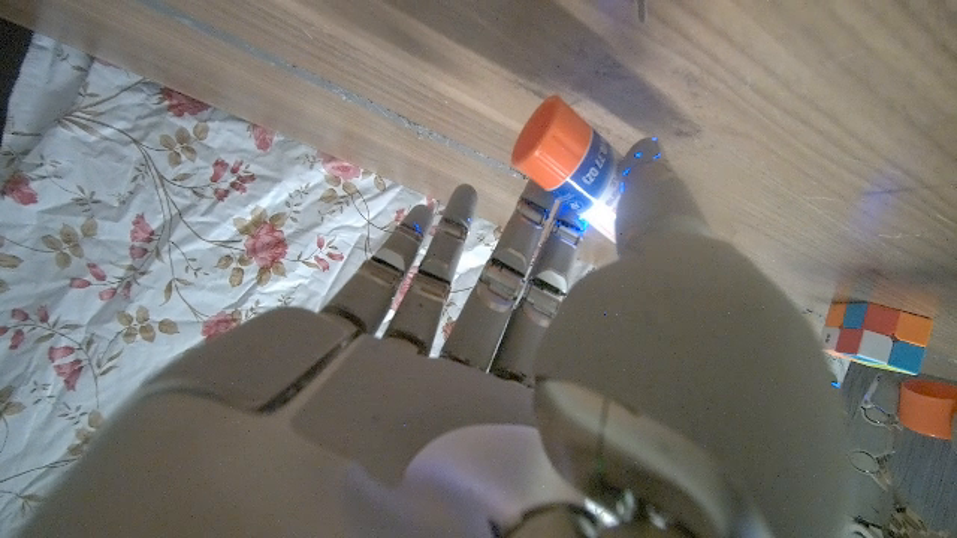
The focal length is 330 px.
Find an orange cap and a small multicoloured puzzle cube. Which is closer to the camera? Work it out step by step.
Orange cap: at (549, 150), depth ≈ 11.6 cm
Small multicoloured puzzle cube: at (875, 335), depth ≈ 31.0 cm
Depths: 11.6 < 31.0
Closer to the camera: orange cap
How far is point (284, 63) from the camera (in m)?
0.238
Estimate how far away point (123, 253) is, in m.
0.436
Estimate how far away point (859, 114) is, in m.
0.123
